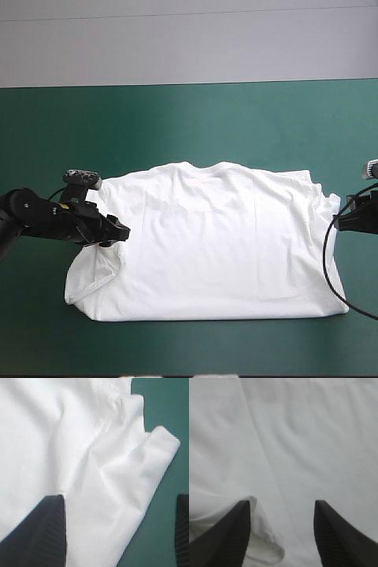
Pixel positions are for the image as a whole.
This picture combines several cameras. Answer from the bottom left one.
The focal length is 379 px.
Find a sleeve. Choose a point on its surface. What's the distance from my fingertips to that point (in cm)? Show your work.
Where the fingertips would meet: at (117, 522), depth ~ 12.2 cm
Sleeve: at (157, 448), depth ~ 33.2 cm
Ahead = object depth - fingertip depth = 33.2 - 12.2 = 21.0 cm
Right of the fingertips ~ 3.7 cm
Down from the fingertips ~ -0.9 cm
Distance = sqrt(ahead**2 + right**2 + down**2) = sqrt(21.0**2 + 3.7**2 + (-0.9)**2) = 21.3 cm
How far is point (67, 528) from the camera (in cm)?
30.4
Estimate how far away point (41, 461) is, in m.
0.330
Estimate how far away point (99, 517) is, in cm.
30.7
